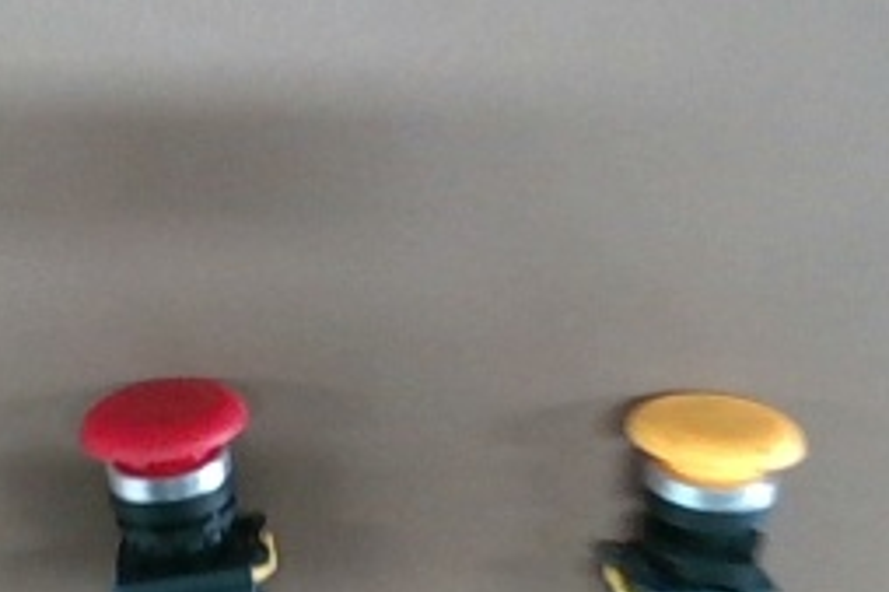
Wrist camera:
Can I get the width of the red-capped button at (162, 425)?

roughly 3.7 centimeters

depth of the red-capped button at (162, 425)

The depth is 30.9 centimeters.

